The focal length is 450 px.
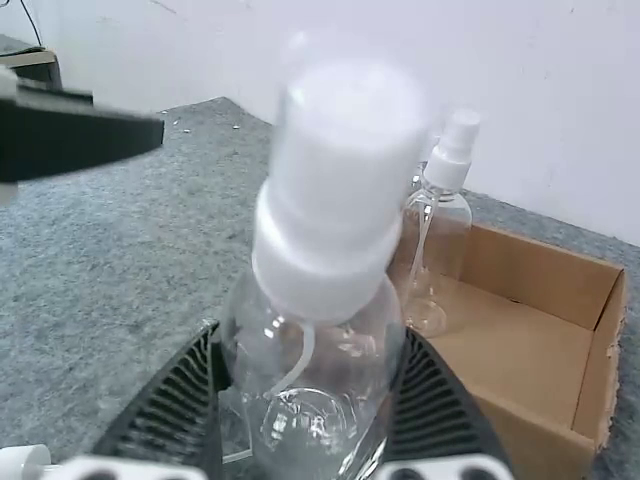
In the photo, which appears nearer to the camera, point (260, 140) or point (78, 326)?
point (78, 326)

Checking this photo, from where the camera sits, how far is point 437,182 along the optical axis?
1.066 feet

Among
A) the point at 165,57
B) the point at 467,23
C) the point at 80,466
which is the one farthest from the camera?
the point at 165,57

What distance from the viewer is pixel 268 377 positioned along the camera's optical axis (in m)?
0.11

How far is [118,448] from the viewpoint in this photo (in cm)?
8.0

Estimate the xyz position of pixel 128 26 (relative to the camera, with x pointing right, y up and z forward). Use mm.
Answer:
(-415, 445, 937)

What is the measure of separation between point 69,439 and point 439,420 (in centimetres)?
27.6

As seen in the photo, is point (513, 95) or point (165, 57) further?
point (165, 57)

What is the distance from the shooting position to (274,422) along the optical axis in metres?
0.12

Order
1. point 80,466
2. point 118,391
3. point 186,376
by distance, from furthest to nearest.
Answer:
point 118,391, point 186,376, point 80,466

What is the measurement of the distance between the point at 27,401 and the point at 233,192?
305 mm

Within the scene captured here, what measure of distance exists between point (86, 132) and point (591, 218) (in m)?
0.57

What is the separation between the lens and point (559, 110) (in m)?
0.51

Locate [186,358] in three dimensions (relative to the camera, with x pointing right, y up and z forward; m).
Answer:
(-0.033, -0.027, 0.106)

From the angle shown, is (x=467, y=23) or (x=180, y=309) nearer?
(x=180, y=309)

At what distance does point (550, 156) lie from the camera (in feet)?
1.79

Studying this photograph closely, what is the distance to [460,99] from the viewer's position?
0.57 metres

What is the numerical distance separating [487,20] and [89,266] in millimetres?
492

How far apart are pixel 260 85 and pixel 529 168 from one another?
0.45m

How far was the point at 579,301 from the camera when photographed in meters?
0.39

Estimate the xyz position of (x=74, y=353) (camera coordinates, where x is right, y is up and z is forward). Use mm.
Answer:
(-188, -83, 335)

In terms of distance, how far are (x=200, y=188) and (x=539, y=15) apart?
0.42 meters

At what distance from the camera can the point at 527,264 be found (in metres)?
0.40
